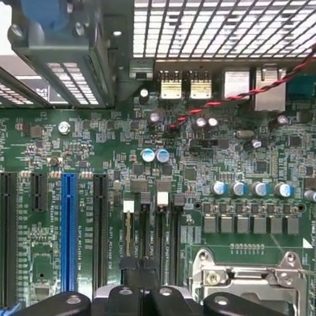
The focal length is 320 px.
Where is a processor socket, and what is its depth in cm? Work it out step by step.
Position in the image: (246, 278)
Opposite edges: (193, 267), (306, 287)
Span in the image = √((306 − 193)² + (287 − 267)²) = 115 px
Actual span ≈ 7.4 cm
Distance from the camera = focal length × actual span ÷ span in the image = 320 × 7.4 ÷ 115 = 20.6 cm
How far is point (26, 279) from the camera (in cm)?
21.4
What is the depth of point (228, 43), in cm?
15.0
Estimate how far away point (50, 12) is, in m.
0.092
